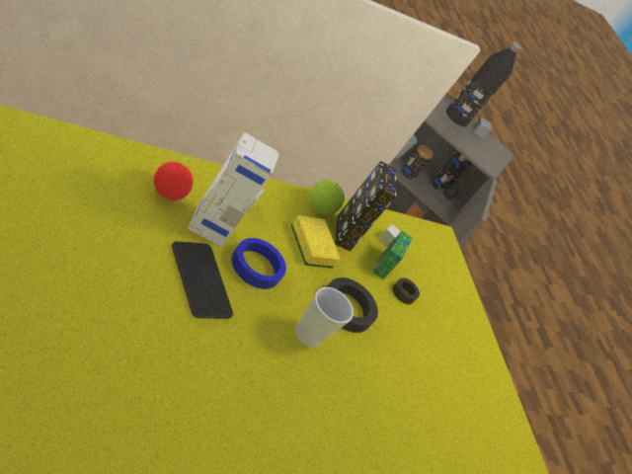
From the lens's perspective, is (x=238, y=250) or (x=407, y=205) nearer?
(x=238, y=250)

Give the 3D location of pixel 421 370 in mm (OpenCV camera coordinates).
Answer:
(200, 255, 1578)

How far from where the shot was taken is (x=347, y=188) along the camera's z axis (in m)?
2.32

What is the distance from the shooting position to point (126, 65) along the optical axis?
1.88m

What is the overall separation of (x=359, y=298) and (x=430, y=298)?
0.20 metres

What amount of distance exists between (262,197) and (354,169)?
641 millimetres

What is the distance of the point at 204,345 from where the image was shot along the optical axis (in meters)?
1.34

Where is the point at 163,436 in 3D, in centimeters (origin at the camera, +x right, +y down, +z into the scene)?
(-22.0, 28.8, 119.4)

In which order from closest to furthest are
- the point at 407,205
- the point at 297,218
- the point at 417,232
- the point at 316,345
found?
1. the point at 316,345
2. the point at 297,218
3. the point at 417,232
4. the point at 407,205

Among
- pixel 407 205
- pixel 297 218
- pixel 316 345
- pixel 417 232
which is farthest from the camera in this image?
pixel 407 205

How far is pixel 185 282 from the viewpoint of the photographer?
1.40 meters

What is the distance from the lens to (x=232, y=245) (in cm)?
153.6

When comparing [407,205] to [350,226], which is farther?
[407,205]

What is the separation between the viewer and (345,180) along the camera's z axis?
2297 millimetres

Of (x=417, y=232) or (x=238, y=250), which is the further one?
(x=417, y=232)

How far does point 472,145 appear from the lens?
8.777 feet

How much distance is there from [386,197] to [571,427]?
6.279 ft

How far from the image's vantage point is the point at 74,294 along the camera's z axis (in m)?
1.28

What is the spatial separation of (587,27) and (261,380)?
6.13m

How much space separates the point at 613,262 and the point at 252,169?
3261 mm

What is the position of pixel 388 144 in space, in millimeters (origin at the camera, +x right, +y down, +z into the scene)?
(195, -248, 2224)

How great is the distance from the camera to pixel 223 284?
1.45 meters

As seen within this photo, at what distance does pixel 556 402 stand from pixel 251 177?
218.9cm
